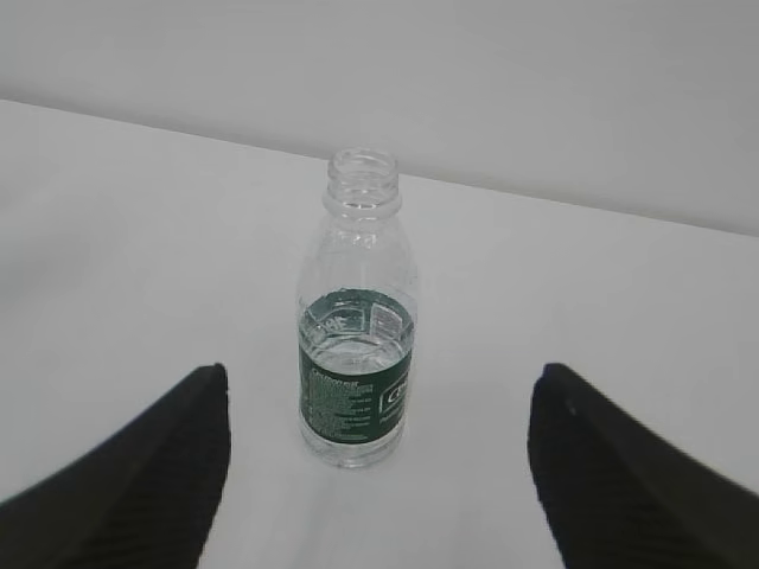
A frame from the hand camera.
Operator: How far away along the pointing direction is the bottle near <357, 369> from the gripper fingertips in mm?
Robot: 127 mm
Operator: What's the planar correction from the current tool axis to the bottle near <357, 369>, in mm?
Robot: left by 7 mm, then down by 84 mm
